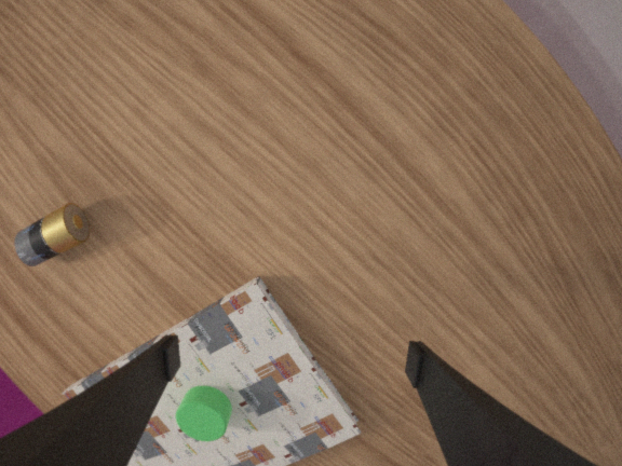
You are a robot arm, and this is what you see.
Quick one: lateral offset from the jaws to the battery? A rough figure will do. 18 centimetres left
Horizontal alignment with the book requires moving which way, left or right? left
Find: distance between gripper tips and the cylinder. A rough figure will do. approx. 14 centimetres
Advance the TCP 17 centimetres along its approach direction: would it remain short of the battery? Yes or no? no
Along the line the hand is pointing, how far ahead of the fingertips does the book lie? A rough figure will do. approx. 11 centimetres
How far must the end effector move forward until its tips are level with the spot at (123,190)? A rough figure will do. approx. 12 centimetres
